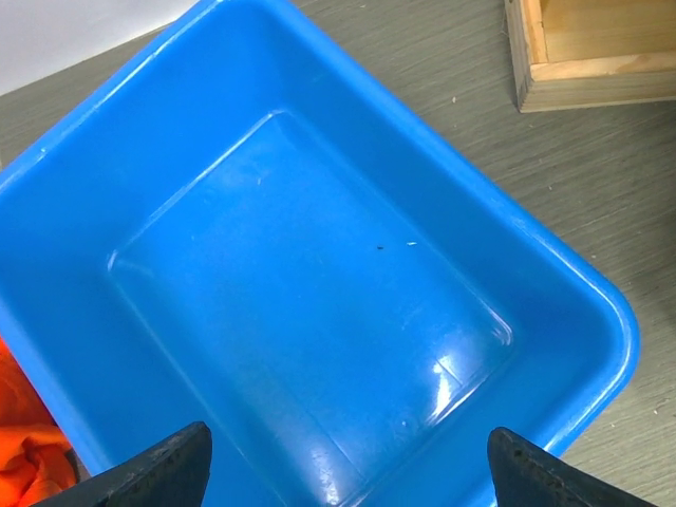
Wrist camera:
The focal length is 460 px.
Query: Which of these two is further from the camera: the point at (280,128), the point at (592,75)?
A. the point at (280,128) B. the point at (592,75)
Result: A.
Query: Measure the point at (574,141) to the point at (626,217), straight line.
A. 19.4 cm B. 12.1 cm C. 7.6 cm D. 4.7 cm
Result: C.
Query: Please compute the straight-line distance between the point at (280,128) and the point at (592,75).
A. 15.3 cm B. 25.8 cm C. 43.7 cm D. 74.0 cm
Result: B.
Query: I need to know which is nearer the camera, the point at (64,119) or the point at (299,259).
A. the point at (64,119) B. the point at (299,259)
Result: A.
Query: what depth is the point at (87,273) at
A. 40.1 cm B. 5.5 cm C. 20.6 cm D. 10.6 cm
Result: A.
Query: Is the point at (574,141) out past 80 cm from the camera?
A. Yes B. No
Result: B.
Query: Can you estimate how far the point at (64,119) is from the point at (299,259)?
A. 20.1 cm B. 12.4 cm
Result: A.
